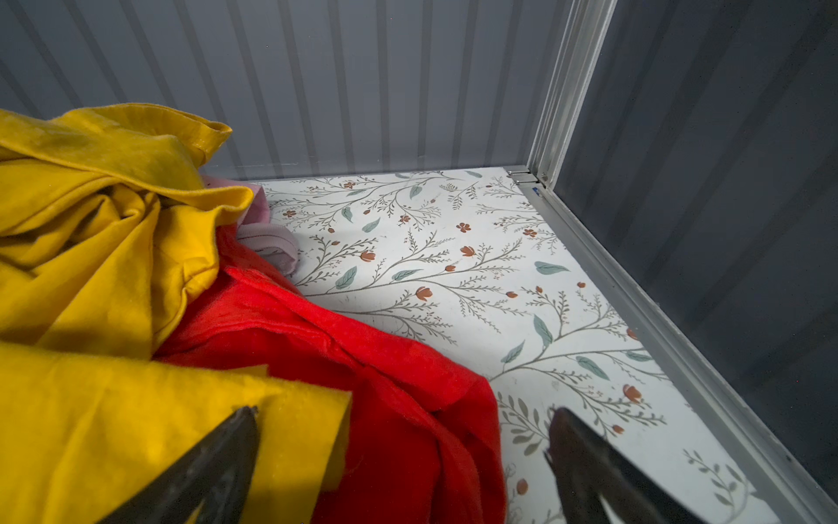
Question: gap between jaw tips and the red garment located at 423,455? (in cm) A rough figure will do.
Answer: 5 cm

Question: From this vantage point, how far off is the cloth located at 103,419? (in cm) A rough figure will do.
Answer: 9 cm

Question: Looking at this frame, should the TCP go left to align with the cloth located at 103,419? Reply YES or NO.
Answer: YES

Question: sideways move needed to align with the mustard-yellow garment located at 111,215? (in cm) A rough figure will do.
Answer: left 15 cm

Question: how far till the fingertips are even with the mustard-yellow garment located at 111,215
(in cm) A rough figure will do.
Answer: 8 cm

Question: camera image wise should i go up or down to be aiming at the mustard-yellow garment located at 111,215
Answer: up

